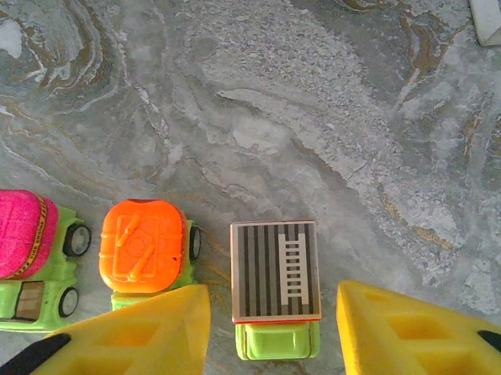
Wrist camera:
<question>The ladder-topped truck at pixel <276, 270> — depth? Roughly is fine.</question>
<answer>Approximately 10 cm</answer>
